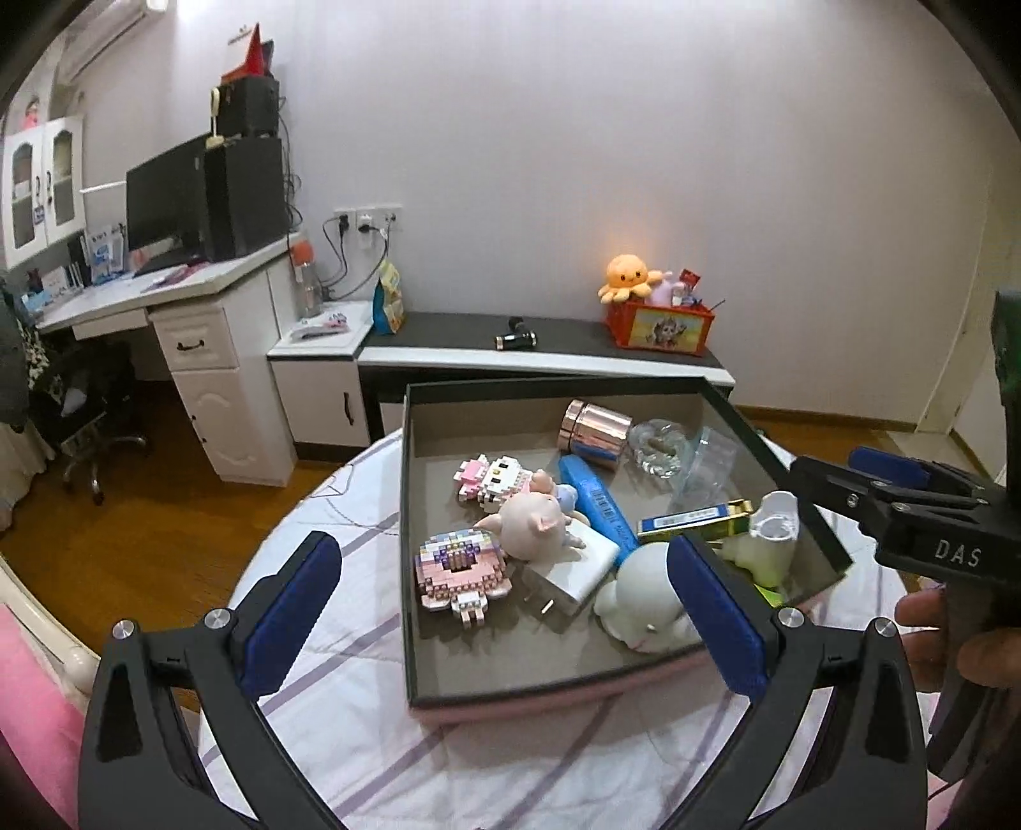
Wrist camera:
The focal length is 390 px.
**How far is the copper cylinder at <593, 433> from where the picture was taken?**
It's 30.2 cm away.

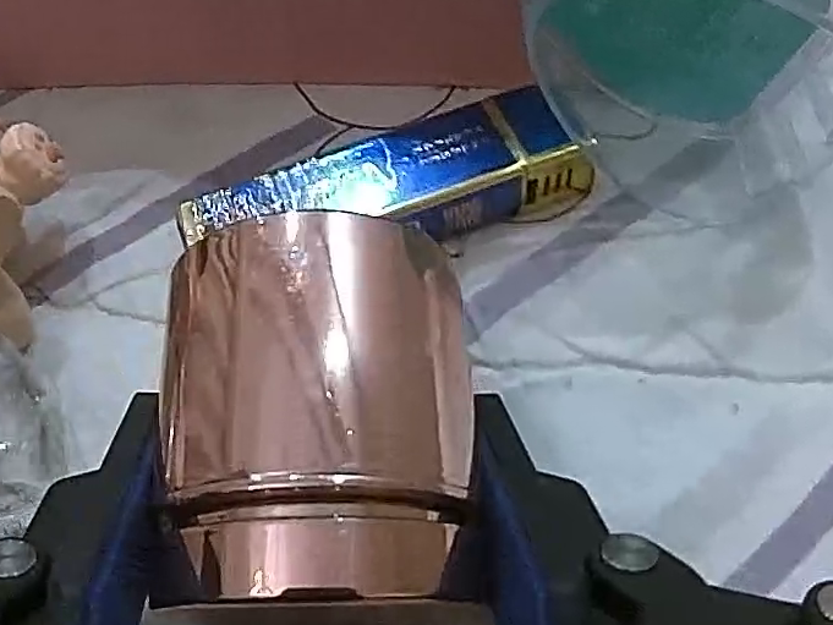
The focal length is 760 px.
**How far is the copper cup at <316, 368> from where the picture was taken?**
It's 9.3 cm away.

